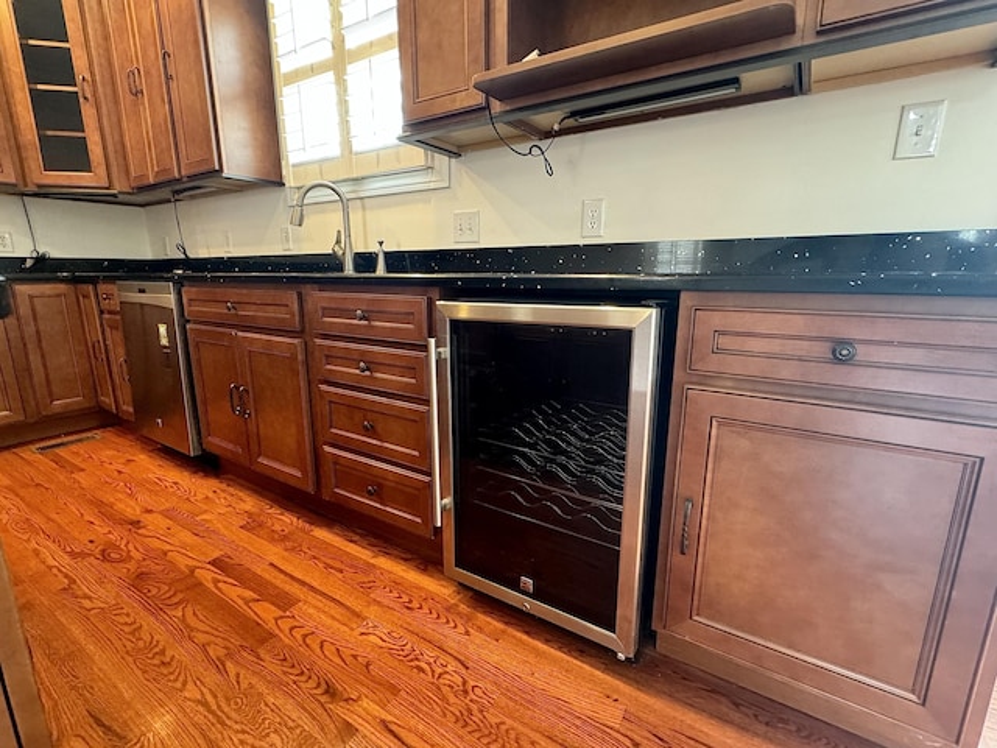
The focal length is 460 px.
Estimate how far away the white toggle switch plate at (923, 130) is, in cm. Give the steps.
Edge pixels: (919, 103), (919, 158)
Actual size ~ 12.8 cm
Size in pixels = 158 - 103 = 55 px
Depth = focal length * actual size / size in pixels = 460 * 12.8 / 55 = 107.1 cm
